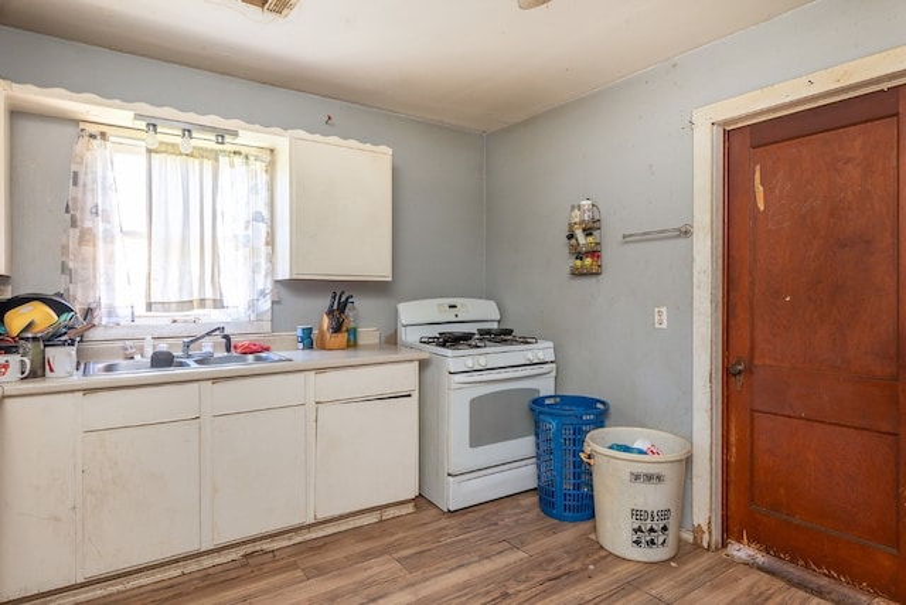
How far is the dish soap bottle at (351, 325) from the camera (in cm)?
314.8
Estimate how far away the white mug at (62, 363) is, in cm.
198.3
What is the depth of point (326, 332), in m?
2.99
